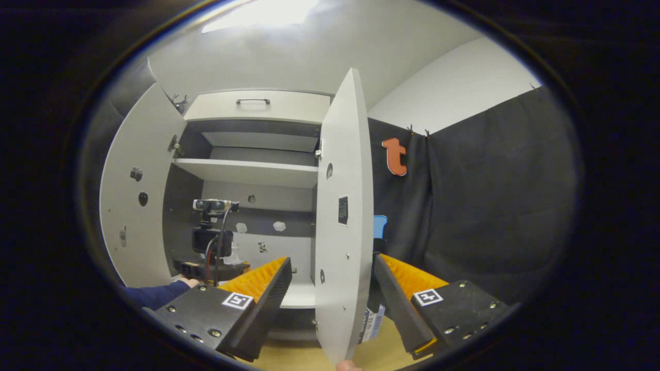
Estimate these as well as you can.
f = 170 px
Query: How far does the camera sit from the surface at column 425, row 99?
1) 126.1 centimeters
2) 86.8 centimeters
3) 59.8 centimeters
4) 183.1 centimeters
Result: 1
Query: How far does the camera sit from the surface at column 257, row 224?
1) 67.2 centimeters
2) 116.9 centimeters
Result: 1
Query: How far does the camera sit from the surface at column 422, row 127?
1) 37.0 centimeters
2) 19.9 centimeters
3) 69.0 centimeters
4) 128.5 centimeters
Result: 4
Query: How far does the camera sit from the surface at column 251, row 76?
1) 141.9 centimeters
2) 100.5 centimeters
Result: 1
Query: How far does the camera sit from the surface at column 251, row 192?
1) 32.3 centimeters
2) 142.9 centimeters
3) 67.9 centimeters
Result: 3
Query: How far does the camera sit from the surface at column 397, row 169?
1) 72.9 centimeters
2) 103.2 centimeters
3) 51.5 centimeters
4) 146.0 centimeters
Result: 2
